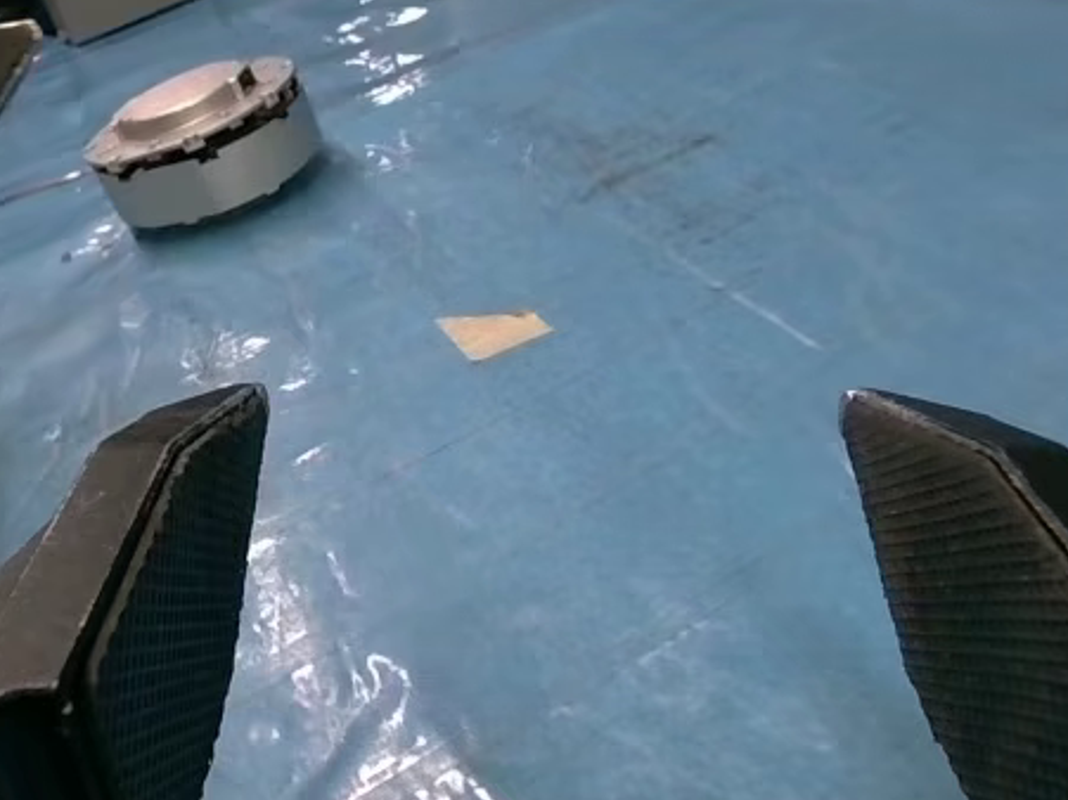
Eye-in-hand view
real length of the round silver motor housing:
8.5 centimetres
